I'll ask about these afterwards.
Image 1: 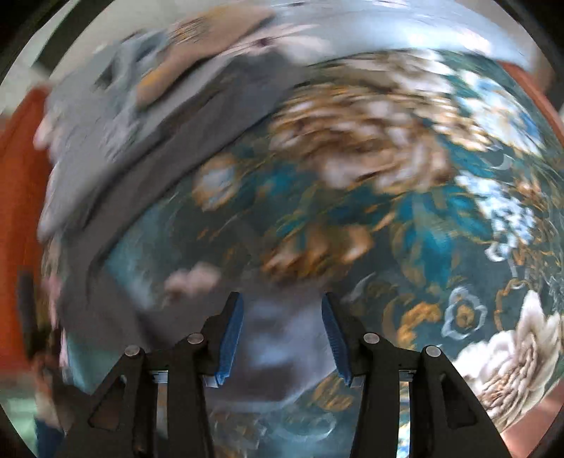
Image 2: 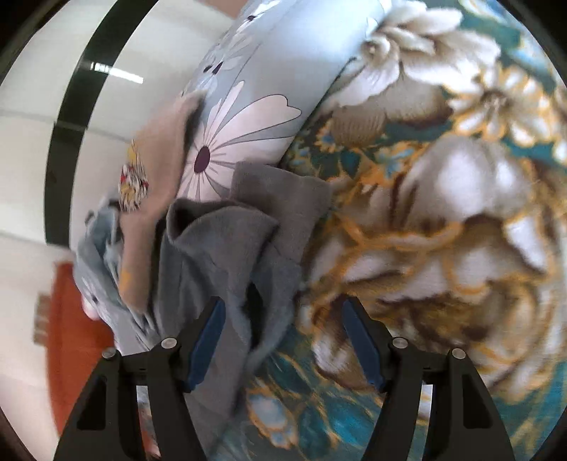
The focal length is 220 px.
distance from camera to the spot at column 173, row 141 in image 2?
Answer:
25.4 centimeters
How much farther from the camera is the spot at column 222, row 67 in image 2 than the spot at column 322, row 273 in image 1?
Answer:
8.1 centimeters
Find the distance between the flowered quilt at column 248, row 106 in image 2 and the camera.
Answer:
16.7 centimeters
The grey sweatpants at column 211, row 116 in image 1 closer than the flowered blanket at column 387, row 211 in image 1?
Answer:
nope
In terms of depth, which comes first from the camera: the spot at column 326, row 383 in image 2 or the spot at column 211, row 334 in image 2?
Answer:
the spot at column 211, row 334 in image 2
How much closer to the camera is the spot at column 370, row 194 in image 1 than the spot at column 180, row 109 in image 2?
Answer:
4.3 centimeters
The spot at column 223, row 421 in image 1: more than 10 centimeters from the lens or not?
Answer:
yep
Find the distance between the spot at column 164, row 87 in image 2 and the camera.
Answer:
98.4 centimeters
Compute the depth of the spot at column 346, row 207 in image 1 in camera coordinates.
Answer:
21.0 centimeters
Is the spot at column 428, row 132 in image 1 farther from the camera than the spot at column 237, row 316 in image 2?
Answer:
yep
